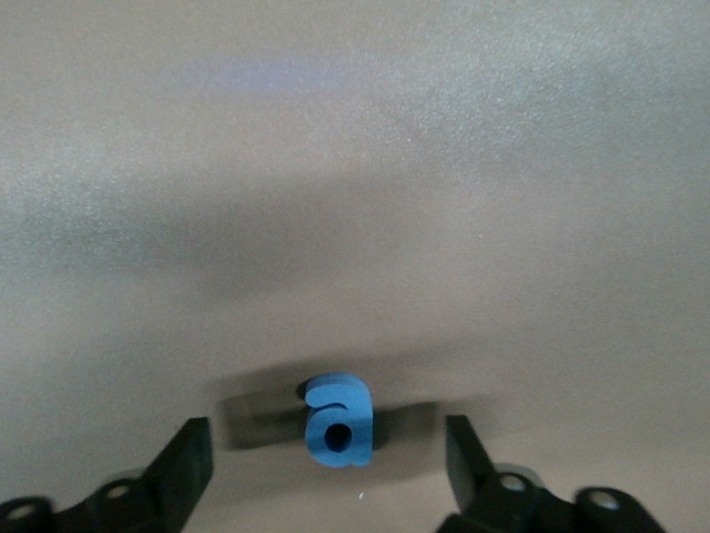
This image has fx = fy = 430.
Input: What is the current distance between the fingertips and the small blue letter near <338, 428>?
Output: 0.3 in, roughly.
